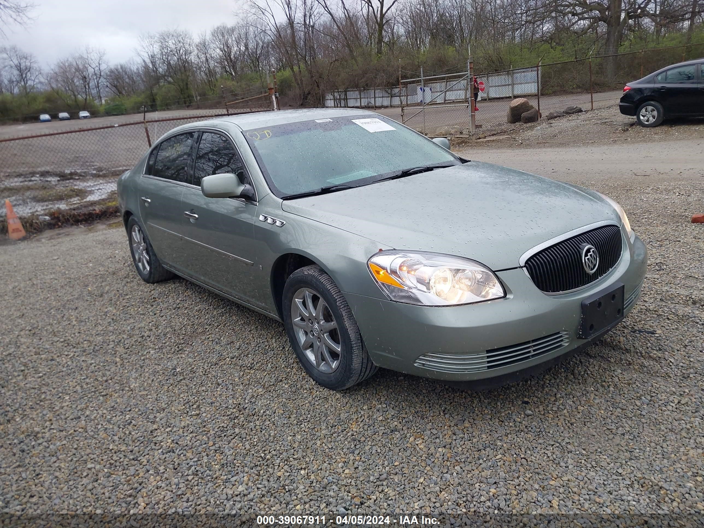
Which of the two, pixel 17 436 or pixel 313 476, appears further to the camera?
pixel 17 436

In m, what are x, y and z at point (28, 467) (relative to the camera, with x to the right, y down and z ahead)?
(-1.67, 1.05, 2.89)

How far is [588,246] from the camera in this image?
2.89 meters

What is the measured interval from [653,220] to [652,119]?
9.39 m

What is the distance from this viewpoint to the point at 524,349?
2.65m

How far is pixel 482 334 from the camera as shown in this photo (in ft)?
8.41

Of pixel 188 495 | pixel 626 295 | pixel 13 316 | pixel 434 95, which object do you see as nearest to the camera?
pixel 188 495

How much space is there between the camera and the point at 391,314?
2721 mm

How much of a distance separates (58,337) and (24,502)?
2208mm

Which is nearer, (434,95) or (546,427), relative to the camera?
(546,427)

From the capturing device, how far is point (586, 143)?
1397cm

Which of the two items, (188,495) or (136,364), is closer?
(188,495)

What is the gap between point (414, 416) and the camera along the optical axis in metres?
2.99

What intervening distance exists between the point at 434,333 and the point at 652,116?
45.6 ft

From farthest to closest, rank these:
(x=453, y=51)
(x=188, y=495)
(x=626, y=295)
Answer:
(x=453, y=51) > (x=626, y=295) > (x=188, y=495)

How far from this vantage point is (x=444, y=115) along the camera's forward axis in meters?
23.5

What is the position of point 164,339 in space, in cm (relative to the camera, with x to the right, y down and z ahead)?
(-146, 59, 436)

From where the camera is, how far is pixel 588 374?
3.20 meters

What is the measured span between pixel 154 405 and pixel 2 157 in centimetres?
2124

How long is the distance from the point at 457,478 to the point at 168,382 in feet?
6.72

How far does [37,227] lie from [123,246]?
129 inches

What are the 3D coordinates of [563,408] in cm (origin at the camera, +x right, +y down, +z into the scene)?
(110, 75, 291)

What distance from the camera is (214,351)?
4055 millimetres
